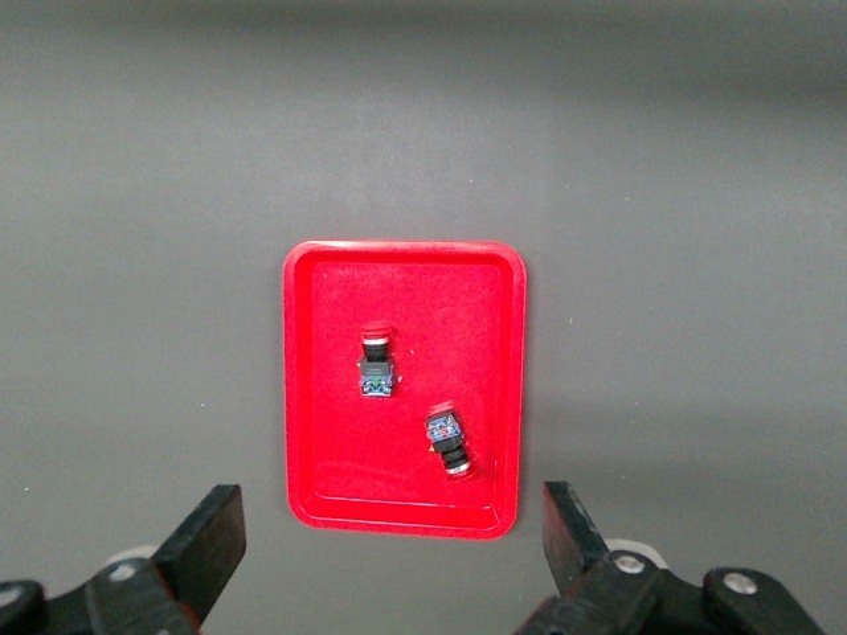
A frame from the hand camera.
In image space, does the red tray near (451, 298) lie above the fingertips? Yes
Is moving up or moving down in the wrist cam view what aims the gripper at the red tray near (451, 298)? Up
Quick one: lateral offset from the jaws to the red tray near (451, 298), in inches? Right by 1.4 inches
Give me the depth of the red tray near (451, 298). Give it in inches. 22.7 inches
